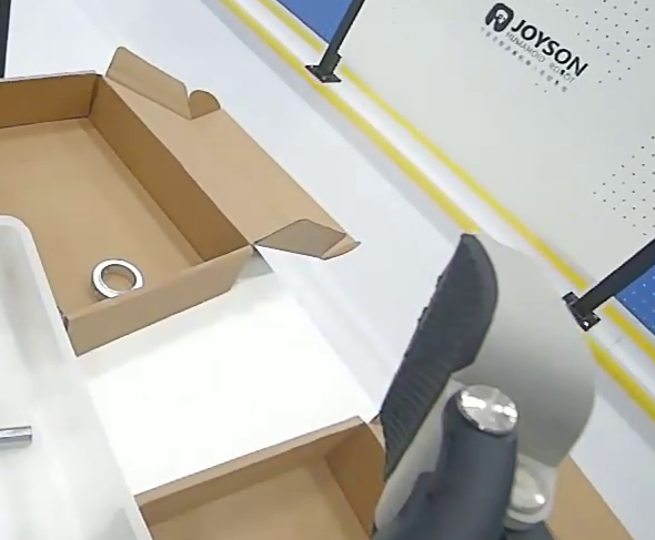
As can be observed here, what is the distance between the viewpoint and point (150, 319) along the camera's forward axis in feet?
1.59

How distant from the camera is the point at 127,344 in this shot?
1.535ft

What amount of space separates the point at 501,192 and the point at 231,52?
1095 mm

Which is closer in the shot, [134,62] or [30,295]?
[30,295]

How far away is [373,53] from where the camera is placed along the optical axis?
206.7cm

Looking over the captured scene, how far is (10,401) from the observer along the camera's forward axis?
1.249 ft

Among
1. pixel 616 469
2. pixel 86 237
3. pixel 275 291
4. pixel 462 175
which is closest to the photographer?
pixel 86 237

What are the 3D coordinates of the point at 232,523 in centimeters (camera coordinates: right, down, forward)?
(-7.3, 19.2, 41.3)

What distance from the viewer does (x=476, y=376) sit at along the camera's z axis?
93 mm

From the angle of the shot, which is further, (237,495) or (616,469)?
(616,469)

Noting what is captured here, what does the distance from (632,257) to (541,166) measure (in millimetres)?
363

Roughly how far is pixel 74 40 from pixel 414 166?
122.8cm

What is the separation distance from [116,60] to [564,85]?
5.032 ft

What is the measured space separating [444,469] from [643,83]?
6.126 ft

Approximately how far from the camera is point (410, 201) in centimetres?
186.1

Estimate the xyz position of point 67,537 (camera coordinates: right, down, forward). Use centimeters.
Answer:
(-17.5, 18.5, 35.1)

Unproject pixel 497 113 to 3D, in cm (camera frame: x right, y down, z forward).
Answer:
(55.0, -49.8, 189.7)

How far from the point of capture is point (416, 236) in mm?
1756

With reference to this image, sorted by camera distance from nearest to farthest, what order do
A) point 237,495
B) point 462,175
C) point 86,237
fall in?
point 237,495, point 86,237, point 462,175

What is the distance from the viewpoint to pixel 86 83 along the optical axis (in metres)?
0.60

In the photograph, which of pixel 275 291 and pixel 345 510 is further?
pixel 275 291

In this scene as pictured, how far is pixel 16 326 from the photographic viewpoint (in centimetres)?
40.3

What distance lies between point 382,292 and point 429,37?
995mm
